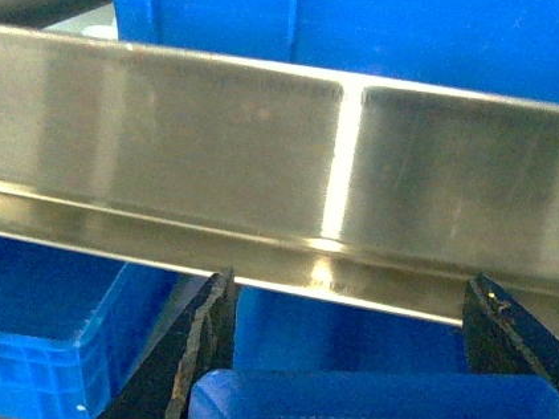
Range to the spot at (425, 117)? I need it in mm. Looks like 188 millimetres.
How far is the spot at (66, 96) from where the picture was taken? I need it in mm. Approximately 208 millimetres.
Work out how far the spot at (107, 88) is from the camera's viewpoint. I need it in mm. Approximately 205 millimetres.
